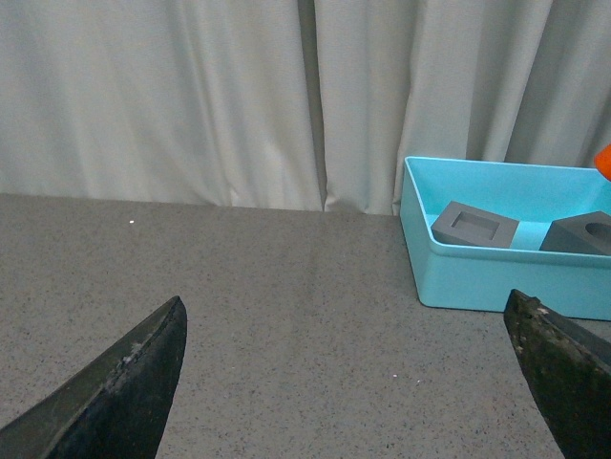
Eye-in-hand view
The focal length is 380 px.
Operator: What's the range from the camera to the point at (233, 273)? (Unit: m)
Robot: 0.523
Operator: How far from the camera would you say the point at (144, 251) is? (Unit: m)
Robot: 0.557
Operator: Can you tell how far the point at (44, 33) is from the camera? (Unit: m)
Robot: 0.542
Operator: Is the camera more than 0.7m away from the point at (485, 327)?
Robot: no
